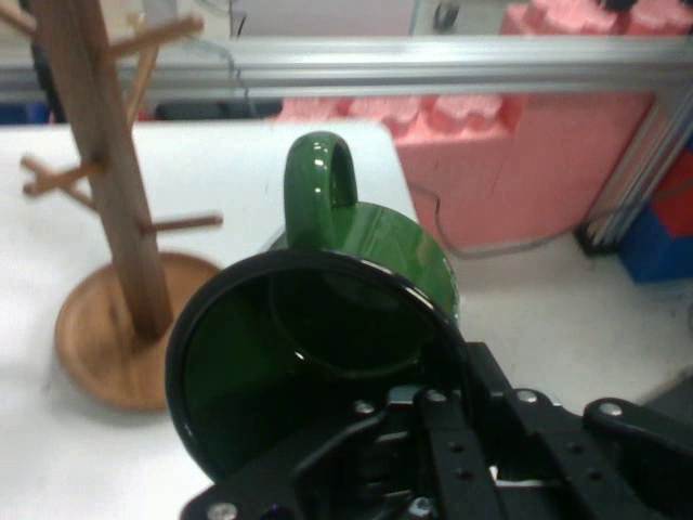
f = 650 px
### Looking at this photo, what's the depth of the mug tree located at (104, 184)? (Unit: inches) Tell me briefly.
15.6 inches from the camera.

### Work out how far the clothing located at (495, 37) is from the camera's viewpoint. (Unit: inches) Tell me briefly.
I don't see any clothing in this image.

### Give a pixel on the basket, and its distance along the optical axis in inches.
I don't see any basket in this image.

